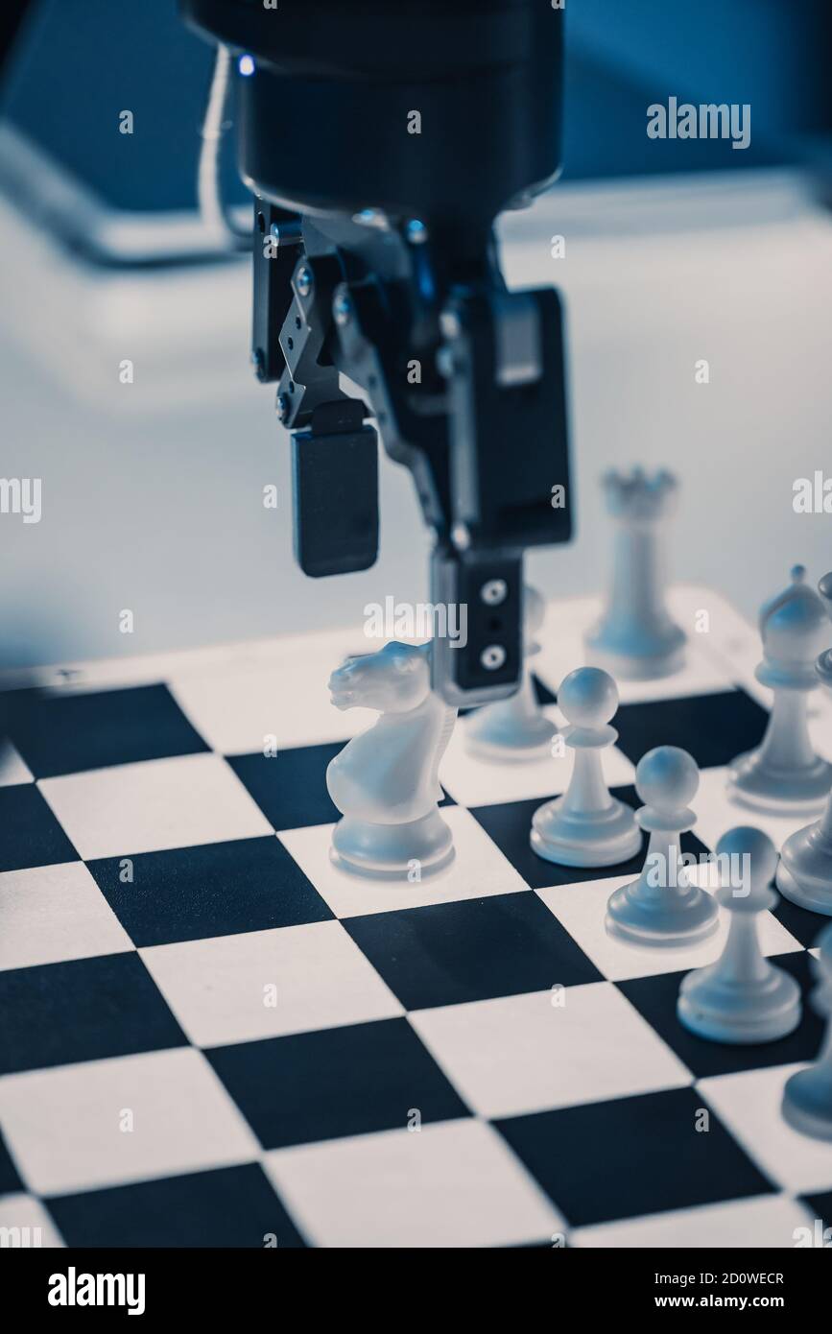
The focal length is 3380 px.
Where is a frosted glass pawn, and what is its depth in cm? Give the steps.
Pixel: (743, 964)
Edges: (735, 1042), (748, 826)
Span in pixels = sqrt((748 - 735)^2 + (1042 - 826)^2) = 216 px
Real span ≈ 4.8 cm
Depth = focal length * real span / span in pixels = 3380 * 4.8 / 216 = 75.1 cm
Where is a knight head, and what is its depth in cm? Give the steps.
Pixel: (384, 679)
Edges: (331, 691), (430, 667)
Span in pixels = sqrt((430 - 331)^2 + (691 - 667)^2) = 102 px
Real span ≈ 2.4 cm
Depth = focal length * real span / span in pixels = 3380 * 2.4 / 102 = 79.5 cm
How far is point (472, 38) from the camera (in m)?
0.634
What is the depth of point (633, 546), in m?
0.925
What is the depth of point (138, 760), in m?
0.859
